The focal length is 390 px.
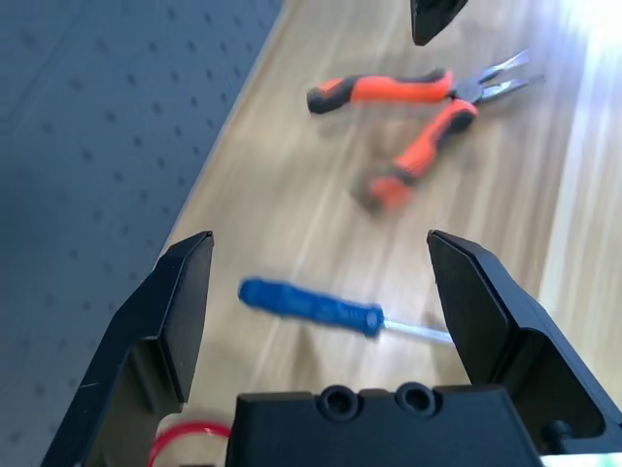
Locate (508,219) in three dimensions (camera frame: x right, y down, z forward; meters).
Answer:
(0.114, -0.010, 0.221)

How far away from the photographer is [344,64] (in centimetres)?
28.8

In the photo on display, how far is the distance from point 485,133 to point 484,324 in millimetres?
186

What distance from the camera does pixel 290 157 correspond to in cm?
27.3

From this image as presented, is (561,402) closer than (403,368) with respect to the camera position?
Yes

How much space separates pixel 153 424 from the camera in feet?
0.28

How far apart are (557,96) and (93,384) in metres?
0.28

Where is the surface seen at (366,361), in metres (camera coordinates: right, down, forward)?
(0.031, 0.070, 0.216)

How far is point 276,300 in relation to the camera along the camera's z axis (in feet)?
0.74

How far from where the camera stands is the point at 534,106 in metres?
0.24

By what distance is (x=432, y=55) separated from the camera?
0.891ft

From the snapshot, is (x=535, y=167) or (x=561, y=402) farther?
(x=535, y=167)

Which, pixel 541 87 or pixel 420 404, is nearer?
pixel 420 404

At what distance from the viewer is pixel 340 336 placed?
224mm

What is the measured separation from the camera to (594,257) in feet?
0.66

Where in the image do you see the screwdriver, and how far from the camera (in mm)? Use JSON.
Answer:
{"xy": [312, 305], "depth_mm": 223}

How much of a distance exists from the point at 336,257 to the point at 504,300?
15.5 centimetres

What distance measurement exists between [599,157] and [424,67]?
12.4 centimetres
